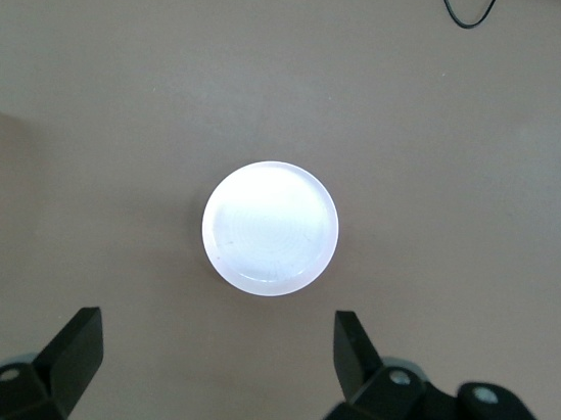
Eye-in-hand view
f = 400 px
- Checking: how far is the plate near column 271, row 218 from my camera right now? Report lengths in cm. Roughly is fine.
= 54
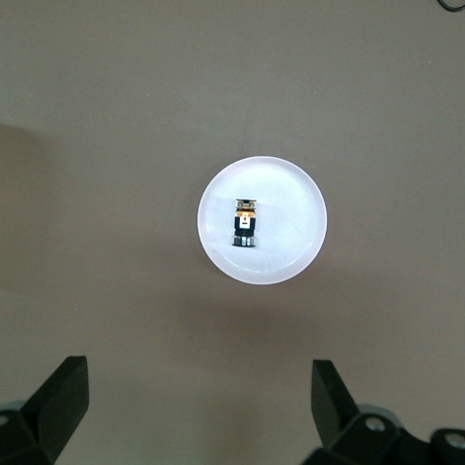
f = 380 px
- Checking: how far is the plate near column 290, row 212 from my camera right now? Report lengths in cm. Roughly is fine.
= 55
